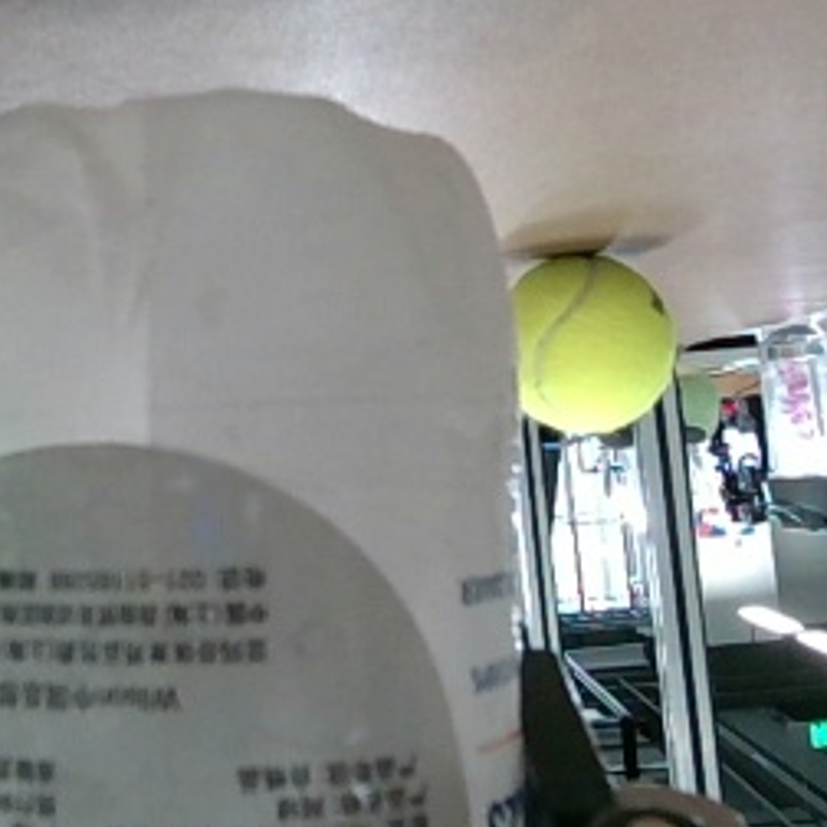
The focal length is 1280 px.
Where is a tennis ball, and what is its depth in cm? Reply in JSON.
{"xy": [592, 319], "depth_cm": 45.5}
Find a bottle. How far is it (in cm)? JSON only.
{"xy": [198, 753], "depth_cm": 11.0}
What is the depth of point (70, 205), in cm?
12.0
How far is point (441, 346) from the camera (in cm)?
12.5
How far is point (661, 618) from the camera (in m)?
1.330
